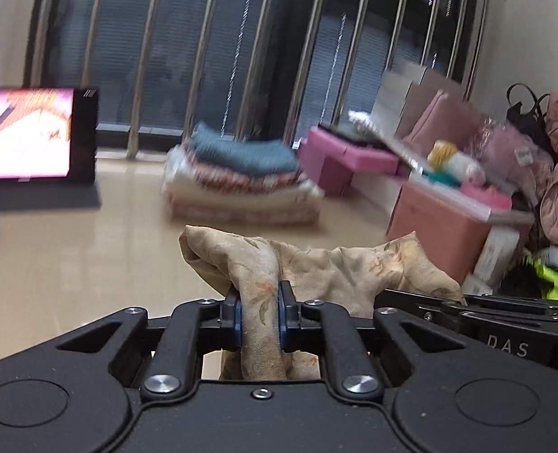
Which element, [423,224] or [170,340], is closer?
[170,340]

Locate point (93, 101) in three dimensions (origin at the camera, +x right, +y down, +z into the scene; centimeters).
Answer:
(-35.4, -23.6, 54.4)

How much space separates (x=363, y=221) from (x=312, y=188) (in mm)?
171

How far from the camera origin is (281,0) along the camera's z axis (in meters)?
0.72

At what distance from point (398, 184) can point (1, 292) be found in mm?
688

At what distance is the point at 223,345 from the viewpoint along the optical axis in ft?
0.33

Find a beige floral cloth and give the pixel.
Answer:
(348, 268)

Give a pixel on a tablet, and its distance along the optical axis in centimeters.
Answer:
(29, 134), 48.2 centimeters

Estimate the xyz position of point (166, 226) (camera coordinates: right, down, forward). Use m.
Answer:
(-0.173, 0.001, 0.503)

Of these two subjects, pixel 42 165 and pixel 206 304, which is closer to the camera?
pixel 206 304

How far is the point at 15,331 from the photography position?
23.9 cm

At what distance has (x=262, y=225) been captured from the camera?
57.6 cm

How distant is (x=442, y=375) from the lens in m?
0.06

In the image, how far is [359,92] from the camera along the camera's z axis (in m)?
0.87

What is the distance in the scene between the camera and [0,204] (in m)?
0.41

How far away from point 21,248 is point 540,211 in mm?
969

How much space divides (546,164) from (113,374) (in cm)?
87.1

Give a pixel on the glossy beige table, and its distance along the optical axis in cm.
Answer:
[81, 259], 37.1 cm

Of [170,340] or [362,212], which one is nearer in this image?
[170,340]

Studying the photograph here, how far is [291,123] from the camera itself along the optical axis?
0.84 metres
